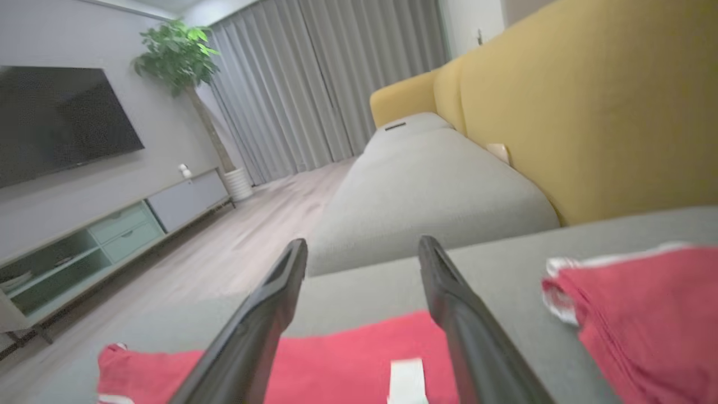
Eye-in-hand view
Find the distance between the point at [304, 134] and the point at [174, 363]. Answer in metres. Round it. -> Straight line: 3.76 metres.
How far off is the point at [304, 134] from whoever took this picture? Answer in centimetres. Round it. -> Roughly 375 centimetres.
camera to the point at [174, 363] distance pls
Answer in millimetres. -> Somewhere near 298 millimetres.
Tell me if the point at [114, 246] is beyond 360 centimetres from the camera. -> No
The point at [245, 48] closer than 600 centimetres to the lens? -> Yes
